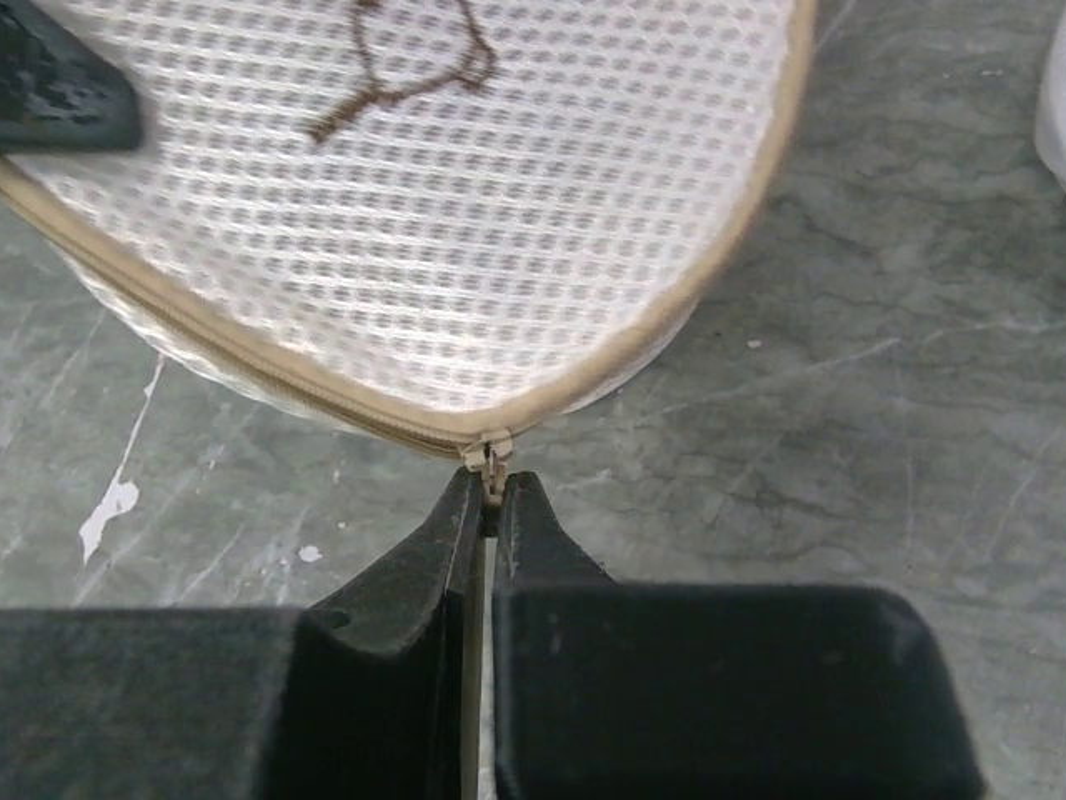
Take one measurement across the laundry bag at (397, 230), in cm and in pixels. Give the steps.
Real size ~ 13.0 cm
Edge pixels: (42, 230), (745, 230)
Size in the image = 745 - 42 = 703 px
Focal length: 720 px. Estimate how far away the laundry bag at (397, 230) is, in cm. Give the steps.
Distance from the camera = focal length * real size / size in the image = 720 * 13.0 / 703 = 13.3 cm
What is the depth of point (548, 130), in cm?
13.7
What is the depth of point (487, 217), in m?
0.135
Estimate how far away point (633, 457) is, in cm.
24.6
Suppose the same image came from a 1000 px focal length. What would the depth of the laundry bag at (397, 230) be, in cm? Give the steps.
Distance from the camera = focal length * real size / size in the image = 1000 * 13.0 / 703 = 18.5 cm
